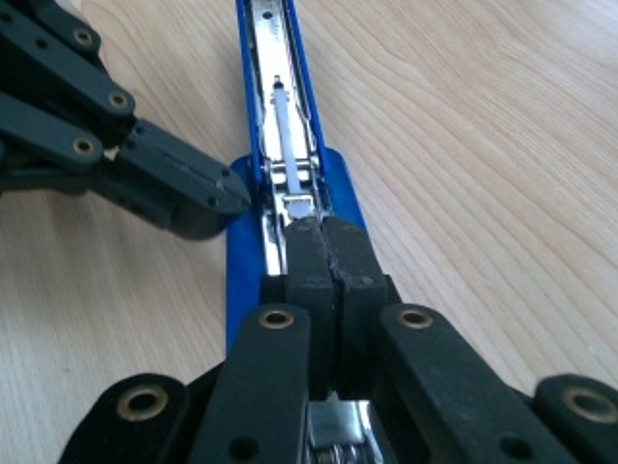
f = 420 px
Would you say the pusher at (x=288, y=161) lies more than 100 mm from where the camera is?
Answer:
Yes
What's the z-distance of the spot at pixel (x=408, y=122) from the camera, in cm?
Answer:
19.7 cm
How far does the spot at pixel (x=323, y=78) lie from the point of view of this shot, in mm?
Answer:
211 mm
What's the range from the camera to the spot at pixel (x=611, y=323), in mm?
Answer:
152 mm
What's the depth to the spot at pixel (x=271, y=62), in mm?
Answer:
165 mm
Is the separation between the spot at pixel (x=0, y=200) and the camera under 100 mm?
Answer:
No
